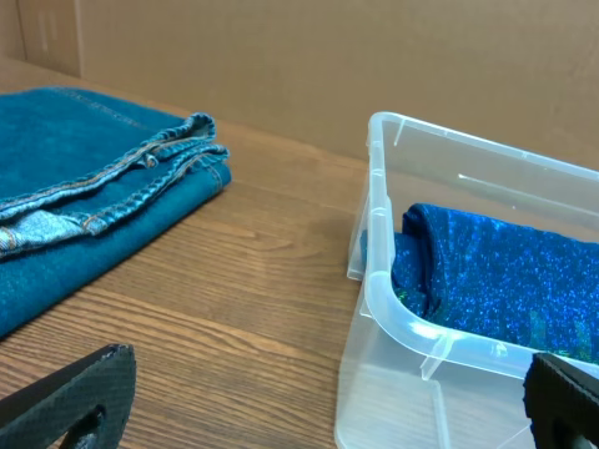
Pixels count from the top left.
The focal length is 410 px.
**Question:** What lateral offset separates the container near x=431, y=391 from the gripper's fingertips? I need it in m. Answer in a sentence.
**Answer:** The arm's lateral step to align the jaws with the container near x=431, y=391 is 0.048 metres right.

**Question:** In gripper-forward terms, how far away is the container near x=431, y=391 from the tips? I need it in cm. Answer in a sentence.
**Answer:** The forward offset of the container near x=431, y=391 from the gripper's fingertips along the tool axis is 6.4 centimetres.

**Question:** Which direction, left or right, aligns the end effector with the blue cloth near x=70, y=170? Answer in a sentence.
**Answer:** Aligning the TCP with the blue cloth near x=70, y=170 requires a shift to the left.

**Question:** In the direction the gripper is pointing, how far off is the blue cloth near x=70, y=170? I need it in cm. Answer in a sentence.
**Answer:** Projected onto the approach axis, the distance from the fingertips to the blue cloth near x=70, y=170 comes to 25.5 centimetres.

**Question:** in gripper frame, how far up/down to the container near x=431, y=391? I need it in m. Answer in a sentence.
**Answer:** The gripper's vertical error to the container near x=431, y=391, expressed in its own frame, is 0.079 metres down.

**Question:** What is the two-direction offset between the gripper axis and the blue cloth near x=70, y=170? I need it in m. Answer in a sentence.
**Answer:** The in-plane displacement from the gripper axis to the blue cloth near x=70, y=170 amounts to 0.218 metres left and 0.035 metres down.

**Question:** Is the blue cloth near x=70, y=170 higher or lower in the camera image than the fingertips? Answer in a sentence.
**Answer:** The blue cloth near x=70, y=170 is higher in the camera image.

